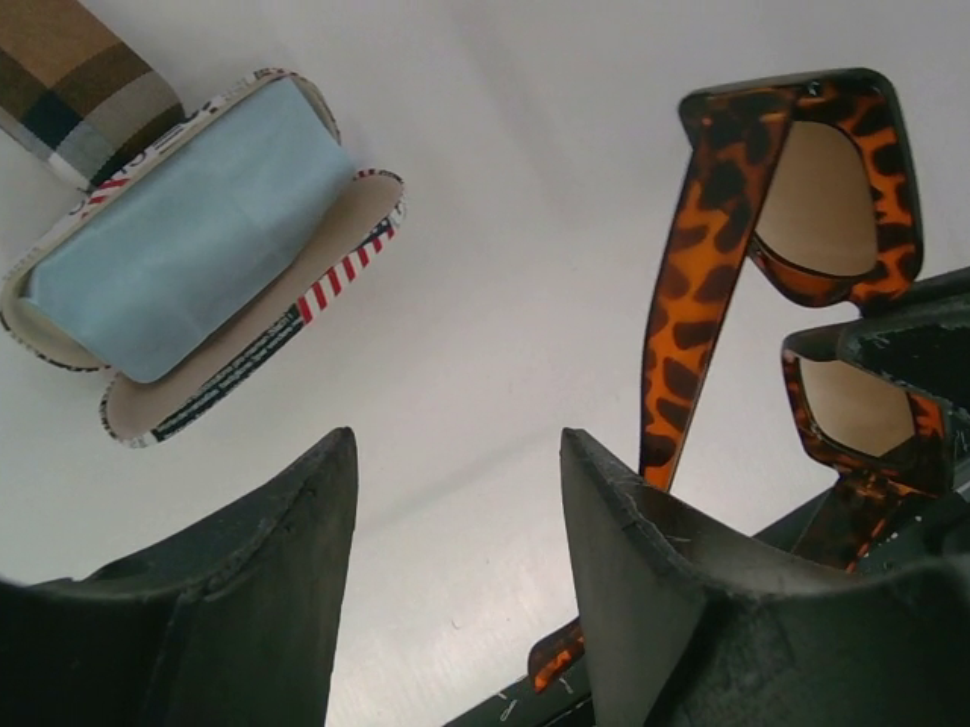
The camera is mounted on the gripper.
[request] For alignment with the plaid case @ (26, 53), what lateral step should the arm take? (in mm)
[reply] left by 174 mm
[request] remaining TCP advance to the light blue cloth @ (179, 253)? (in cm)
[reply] about 13.5 cm
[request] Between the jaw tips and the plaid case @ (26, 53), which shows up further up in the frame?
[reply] the plaid case @ (26, 53)
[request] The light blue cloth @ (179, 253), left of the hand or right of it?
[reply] left
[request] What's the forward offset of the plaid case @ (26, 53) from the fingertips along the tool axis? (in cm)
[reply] about 18.2 cm
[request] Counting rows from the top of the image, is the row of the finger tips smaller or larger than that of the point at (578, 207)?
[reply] larger
